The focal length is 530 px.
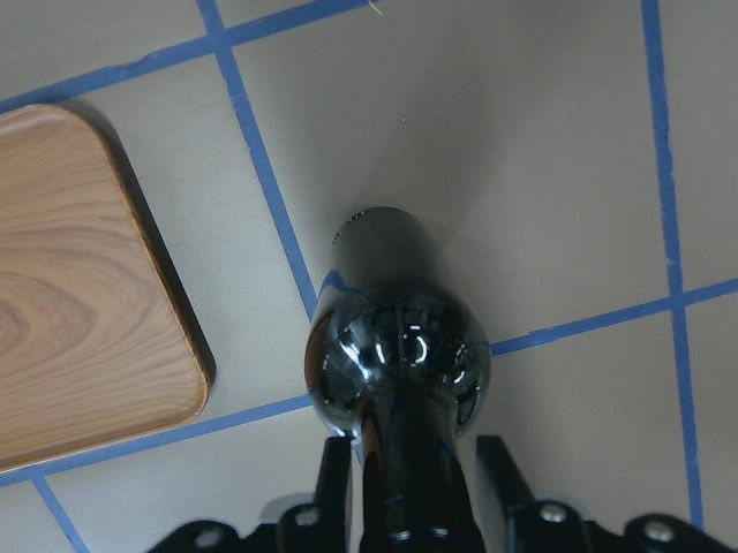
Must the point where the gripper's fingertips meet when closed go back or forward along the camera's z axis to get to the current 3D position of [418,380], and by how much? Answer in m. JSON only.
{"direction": "forward", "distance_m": 0.024}

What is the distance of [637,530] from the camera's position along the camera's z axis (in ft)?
0.346

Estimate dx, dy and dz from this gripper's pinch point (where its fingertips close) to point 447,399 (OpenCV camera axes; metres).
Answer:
(0.014, -0.015, 0.025)

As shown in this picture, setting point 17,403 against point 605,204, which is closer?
point 605,204

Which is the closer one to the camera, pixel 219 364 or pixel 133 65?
pixel 133 65

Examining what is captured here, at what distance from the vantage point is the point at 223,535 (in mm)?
106

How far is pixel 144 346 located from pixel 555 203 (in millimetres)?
287

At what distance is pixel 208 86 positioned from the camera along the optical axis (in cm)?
30.9

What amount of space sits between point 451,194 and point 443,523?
24.0 cm

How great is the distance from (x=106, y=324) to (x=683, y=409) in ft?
1.361

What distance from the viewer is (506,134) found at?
0.323 m

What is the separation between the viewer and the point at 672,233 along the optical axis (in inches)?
13.71

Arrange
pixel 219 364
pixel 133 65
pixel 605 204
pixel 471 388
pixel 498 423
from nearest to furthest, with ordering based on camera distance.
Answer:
pixel 471 388, pixel 133 65, pixel 605 204, pixel 219 364, pixel 498 423

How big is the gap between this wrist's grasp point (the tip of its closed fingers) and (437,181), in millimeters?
209

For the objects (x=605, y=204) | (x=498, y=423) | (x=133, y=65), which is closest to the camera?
(x=133, y=65)

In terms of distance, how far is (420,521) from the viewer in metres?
0.124

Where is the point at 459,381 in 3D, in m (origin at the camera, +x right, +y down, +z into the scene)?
(0.031, 0.039, 0.195)

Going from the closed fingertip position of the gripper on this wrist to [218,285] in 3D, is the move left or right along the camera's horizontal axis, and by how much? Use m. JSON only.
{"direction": "left", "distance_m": 0.114}

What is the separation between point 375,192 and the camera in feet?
1.092

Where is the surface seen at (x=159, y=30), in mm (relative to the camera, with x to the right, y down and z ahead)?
(-120, -137, 298)

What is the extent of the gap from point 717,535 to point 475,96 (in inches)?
16.14

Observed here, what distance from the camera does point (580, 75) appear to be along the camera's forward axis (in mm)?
313

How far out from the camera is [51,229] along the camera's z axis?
1.089 feet

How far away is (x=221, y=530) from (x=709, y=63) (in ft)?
1.164

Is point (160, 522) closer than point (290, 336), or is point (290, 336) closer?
point (290, 336)

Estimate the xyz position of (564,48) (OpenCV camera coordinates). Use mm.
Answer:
(110, -131, 308)

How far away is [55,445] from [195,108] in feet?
0.871
